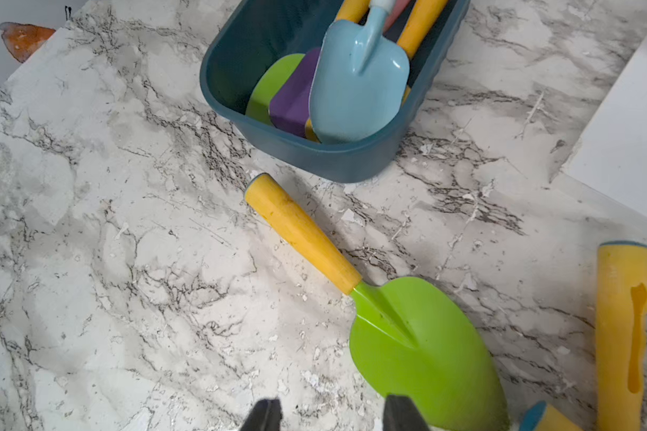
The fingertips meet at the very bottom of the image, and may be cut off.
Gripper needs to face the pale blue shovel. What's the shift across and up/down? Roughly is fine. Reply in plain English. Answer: Needs 3 cm right and 6 cm up to point at the pale blue shovel.
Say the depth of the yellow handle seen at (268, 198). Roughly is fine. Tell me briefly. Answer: That's 25 cm.
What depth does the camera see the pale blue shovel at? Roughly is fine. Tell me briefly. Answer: The depth is 26 cm.
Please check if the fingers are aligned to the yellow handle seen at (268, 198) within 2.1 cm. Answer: no
